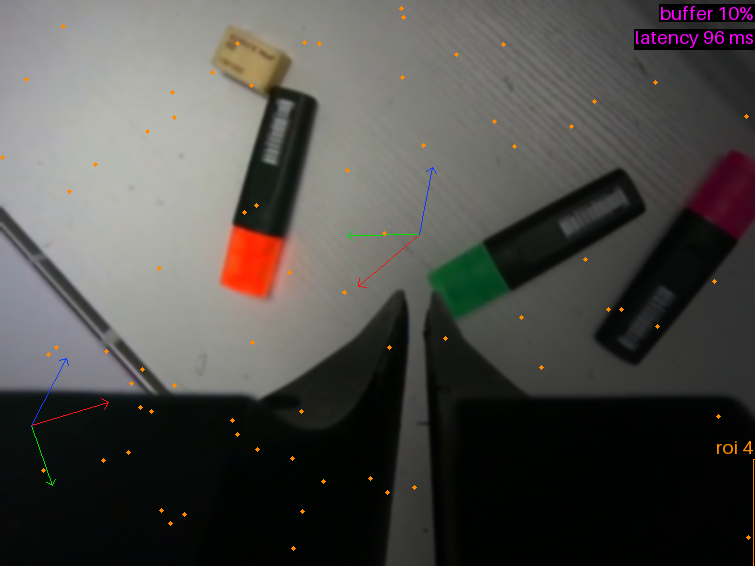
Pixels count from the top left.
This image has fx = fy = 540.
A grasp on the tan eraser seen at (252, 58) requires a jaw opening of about 23 millimetres.
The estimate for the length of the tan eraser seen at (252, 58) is 36 millimetres.
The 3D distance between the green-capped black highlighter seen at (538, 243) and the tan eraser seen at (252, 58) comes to 168 millimetres.
